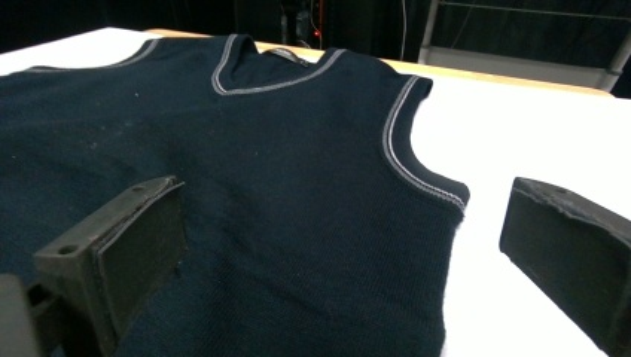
Prompt: The point at x=268, y=234 vs the point at x=49, y=67: is the first one farther from the camera?
Response: No.

Prompt: What's the depth to the point at x=282, y=155? A rough figure will do. Spell it out.
Response: Twenty-five centimetres.

Prompt: Need to know how much deeper the point at x=82, y=189 is than the point at x=405, y=310. A rough figure will do. Spell it out.
Response: Six centimetres.

Prompt: Could you check if the point at x=164, y=98 is closer to the camera than 60 centimetres?
Response: Yes.

Prompt: Kindly provide the distance between the point at x=164, y=98 and the point at x=405, y=310. A rough figure will do. Spell it out.
Response: Thirty centimetres.

